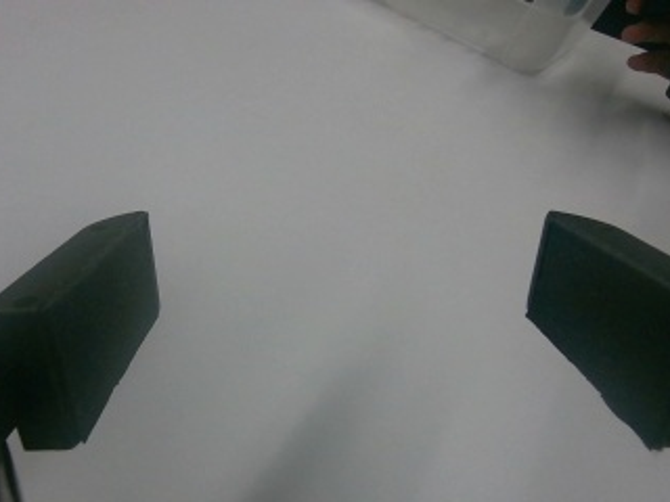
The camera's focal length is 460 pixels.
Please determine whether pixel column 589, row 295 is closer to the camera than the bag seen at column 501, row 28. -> Yes
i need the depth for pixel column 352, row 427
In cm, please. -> Somewhere near 16.1 cm.
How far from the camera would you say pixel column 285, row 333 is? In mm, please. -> That's 181 mm.
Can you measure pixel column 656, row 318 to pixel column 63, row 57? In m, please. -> Estimated: 0.332 m.
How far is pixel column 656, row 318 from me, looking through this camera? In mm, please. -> Close to 72 mm.
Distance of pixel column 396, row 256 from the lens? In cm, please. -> Around 22.4 cm.
